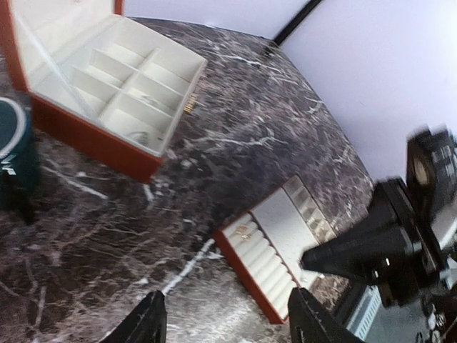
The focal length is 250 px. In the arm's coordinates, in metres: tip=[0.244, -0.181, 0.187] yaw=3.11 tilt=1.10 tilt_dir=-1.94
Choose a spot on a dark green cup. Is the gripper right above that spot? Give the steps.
Dark green cup: at (19, 164)
Spot straight below the gripper: (135, 306)
Gap right in the image ≈ -0.137 m
Gap up in the image ≈ 0.088 m
Image right, in the arm's axes = (cos(yaw), sin(yaw)) = (cos(3.11), sin(3.11)) = (-1.000, 0.032)
Image up, in the arm's axes = (-sin(yaw), cos(yaw)) = (-0.032, -1.000)
Move = gap right · image right + gap up · image up = -0.137 · (-1.000, 0.032) + 0.088 · (-0.032, -1.000) = (0.134, -0.092) m
Goal = tip + move = (0.244, -0.181) + (0.134, -0.092) = (0.378, -0.273) m
Distance to move = √(0.134² + (-0.092)²) = 0.163 m
Lined up (within 0.02 m)? 0.163 ≥ 0.02, so no
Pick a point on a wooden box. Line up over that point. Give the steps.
Wooden box: at (98, 86)
Spot straight below the gripper: (135, 306)
Gap right in the image ≈ -0.106 m
Gap up in the image ≈ 0.250 m
Image right, in the arm's axes = (cos(yaw), sin(yaw)) = (cos(3.11), sin(3.11)) = (-1.000, 0.032)
Image up, in the arm's axes = (-sin(yaw), cos(yaw)) = (-0.032, -1.000)
Move = gap right · image right + gap up · image up = -0.106 · (-1.000, 0.032) + 0.250 · (-0.032, -1.000) = (0.098, -0.253) m
Goal = tip + move = (0.244, -0.181) + (0.098, -0.253) = (0.342, -0.434) m
Distance to move = √(0.098² + (-0.253)²) = 0.271 m
Lined up before the move (within 0.02 m)? 0.271 ≥ 0.02, so no
